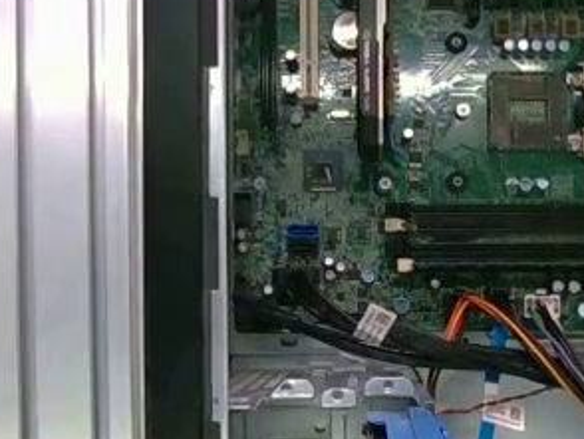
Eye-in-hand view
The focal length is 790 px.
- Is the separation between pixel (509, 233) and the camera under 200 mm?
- No.
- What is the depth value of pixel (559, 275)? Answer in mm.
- 406 mm.
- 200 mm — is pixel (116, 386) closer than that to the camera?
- No.
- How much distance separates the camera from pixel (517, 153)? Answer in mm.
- 422 mm.
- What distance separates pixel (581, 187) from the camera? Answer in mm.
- 417 mm.
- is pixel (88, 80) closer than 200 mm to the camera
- No.
